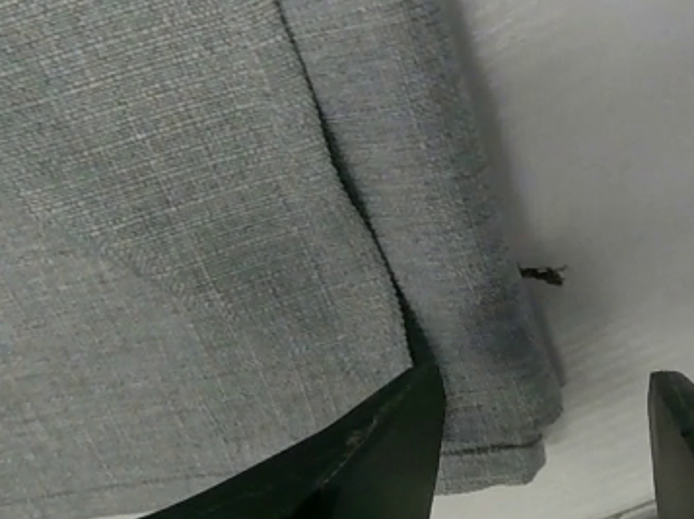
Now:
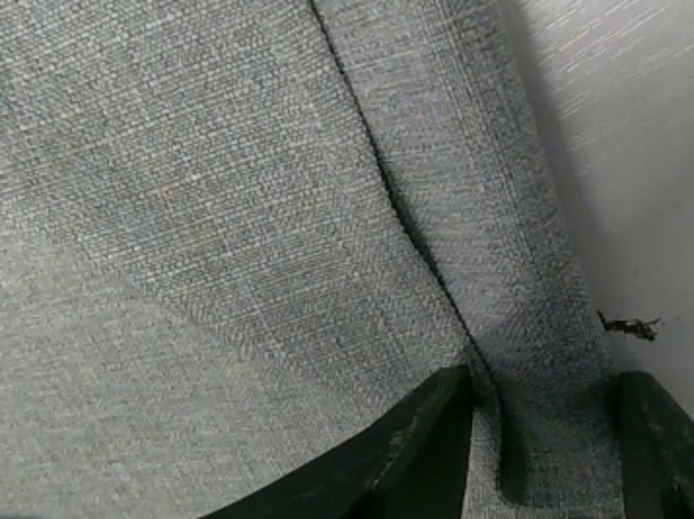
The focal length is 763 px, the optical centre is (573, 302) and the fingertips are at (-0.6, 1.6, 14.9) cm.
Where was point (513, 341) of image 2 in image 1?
[446, 285]
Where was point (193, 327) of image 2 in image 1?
[131, 279]
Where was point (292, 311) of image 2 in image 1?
[233, 264]
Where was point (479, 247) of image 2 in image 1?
[417, 199]
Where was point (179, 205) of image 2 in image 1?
[123, 162]
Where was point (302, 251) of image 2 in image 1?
[243, 207]
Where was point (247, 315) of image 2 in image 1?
[190, 267]
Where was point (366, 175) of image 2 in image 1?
[311, 136]
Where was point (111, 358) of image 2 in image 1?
[34, 315]
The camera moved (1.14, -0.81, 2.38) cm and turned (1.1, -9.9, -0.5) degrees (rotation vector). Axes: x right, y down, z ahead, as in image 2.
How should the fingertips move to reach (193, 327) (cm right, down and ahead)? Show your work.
In image 1: (131, 279)
Lens distortion: small
Corrected for the turn = (131, 279) rotated by (-1.1, 9.9, 0.5) degrees = (293, 292)
Shift in x = 293 - 193 = 100 px
Pixels from centre = 293 - 573 = -280 px
Depth = (focal length × move right - pixels from centre × move ahead) / shift = (763 × 1.14 - (-280) × 2.38) / 100 = (869.82 - (-666.4)) / 100 = 1536.22 / 100 = 15.4 cm
Right of the camera = (x - centre x) × depth / focal length = (193 - 573) × 15.4 / 763 = -7.7 cm
Down from the camera = (y - centre y) × depth / focal length = (327 - 302) × 15.4 / 763 = 0.5 cm
Offset = (right, down, depth) - fingertips = (-7.7, 0.5, 15.4) - (-0.6, 1.6, 14.9) = (-7.1, -1.1, 0.5) cm
If I closed now, would that point be between the fingertips? no
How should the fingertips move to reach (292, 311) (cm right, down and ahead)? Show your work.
In image 1: (233, 264)
Lens distortion: small
Corrected for the turn = (233, 264) rotated by (-1.1, 9.9, 0.5) degrees = (382, 278)
Shift in x = 382 - 292 = 90 px
Pixels from centre = 382 - 573 = -191 px
Depth = (focal length × move right - pixels from centre × move ahead) / shift = (763 × 1.14 - (-191) × 2.38) / 90 = (869.82 - (-454.58)) / 90 = 1324.4 / 90 = 14.7 cm
Right of the camera = (x - centre x) × depth / focal length = (292 - 573) × 14.7 / 763 = -5.4 cm
Down from the camera = (y - centre y) × depth / focal length = (311 - 302) × 14.7 / 763 = 0.2 cm
Offset = (right, down, depth) - fingertips = (-5.4, 0.2, 14.7) - (-0.6, 1.6, 14.9) = (-4.8, -1.4, -0.2) cm
If I closed now, would that point be between the fingertips? maybe
